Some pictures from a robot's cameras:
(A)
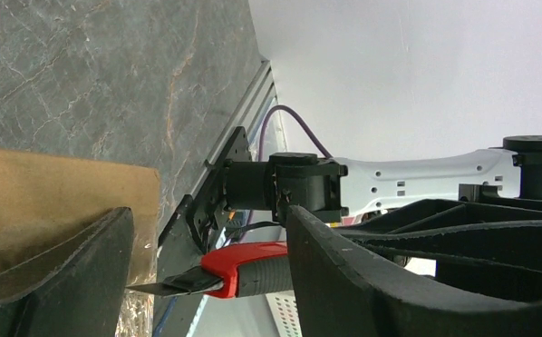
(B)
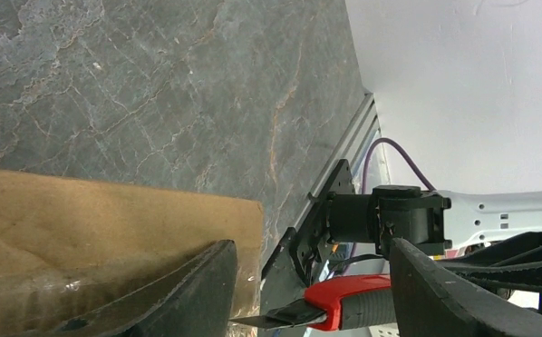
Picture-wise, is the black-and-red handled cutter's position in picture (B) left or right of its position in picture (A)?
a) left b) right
b
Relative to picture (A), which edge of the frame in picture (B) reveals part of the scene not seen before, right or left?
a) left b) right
a
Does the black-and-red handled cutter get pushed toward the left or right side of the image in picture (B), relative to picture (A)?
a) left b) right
b
